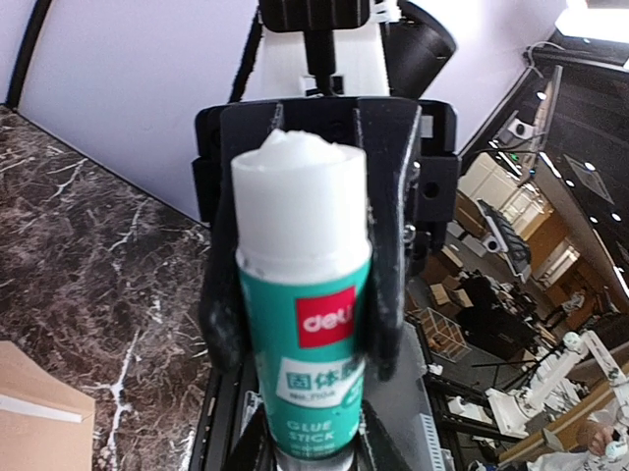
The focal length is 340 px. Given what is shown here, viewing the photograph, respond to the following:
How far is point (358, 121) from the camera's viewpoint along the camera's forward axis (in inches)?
3.63

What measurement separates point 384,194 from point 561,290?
609.7 centimetres

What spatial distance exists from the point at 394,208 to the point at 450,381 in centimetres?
84.6

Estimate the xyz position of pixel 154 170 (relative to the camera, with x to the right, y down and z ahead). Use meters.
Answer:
(-0.344, -0.152, 0.706)

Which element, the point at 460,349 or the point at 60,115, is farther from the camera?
the point at 460,349

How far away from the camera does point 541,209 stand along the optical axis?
15.342 ft

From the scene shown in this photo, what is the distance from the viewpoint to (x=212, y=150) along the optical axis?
0.103m

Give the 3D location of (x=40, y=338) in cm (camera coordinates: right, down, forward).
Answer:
(-32.4, 12.4, 31.1)

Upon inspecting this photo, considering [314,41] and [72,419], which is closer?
[314,41]

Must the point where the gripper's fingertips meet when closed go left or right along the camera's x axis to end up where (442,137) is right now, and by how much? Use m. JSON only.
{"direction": "right", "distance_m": 0.044}

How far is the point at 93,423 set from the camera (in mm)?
282

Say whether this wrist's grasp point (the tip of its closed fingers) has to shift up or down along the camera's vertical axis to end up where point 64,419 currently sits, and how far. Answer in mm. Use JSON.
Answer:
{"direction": "down", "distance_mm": 142}

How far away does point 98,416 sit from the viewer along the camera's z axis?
29.4cm

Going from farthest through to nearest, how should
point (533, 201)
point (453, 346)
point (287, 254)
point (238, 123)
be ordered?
point (533, 201), point (453, 346), point (238, 123), point (287, 254)

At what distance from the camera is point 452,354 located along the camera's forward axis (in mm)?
2686

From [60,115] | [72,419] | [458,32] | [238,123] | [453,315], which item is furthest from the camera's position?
[453,315]

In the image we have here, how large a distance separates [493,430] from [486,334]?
111.51 inches

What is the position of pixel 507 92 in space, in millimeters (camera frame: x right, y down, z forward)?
(438, -314, 598)

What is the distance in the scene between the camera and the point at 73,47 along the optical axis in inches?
21.70

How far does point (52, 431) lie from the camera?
0.794 ft

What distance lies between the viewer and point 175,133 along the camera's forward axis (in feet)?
2.166

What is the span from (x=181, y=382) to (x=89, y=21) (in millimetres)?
742

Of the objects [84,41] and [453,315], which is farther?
[453,315]

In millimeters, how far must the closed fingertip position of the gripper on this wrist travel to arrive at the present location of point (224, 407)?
381

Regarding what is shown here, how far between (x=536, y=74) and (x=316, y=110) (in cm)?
73.7

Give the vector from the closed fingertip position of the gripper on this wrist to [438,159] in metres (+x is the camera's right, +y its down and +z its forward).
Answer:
(0.043, -0.080, 0.014)

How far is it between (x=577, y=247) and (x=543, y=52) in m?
5.745
